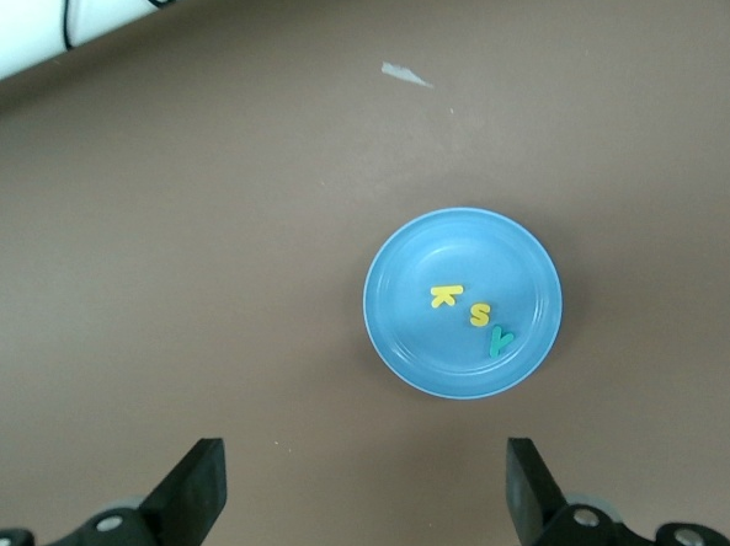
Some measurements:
Q1. I'm trying to aim at the blue plate seen at (463, 287) — tell me the sideways and up/down shift. (in inches) Answer in JSON. Use signs: + is right and down.
A1. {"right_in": 3.1, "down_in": -0.6}

Q2. Along the gripper's pointing direction, how far is the fingertip plane from the blue plate seen at (463, 287) in inches? Answer in JSON.
A2. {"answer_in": 13.1}

Q3. Before grasping the small pale scrap seen at (389, 69), what lateral and vertical alignment move is needed in inches? Answer in JSON. Positive means right and down.
A3. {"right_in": 0.1, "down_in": -9.2}

Q4. remaining TCP advance to the small pale scrap seen at (389, 69) in inches? Answer in JSON.
A4. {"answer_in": 13.1}

